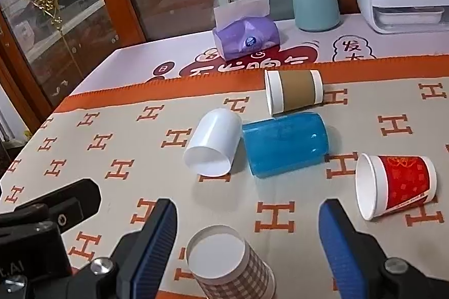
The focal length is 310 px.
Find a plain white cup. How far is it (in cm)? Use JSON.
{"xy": [211, 149], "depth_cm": 38.5}
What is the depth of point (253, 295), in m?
0.248
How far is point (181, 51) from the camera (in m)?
0.791
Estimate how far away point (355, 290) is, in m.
0.075
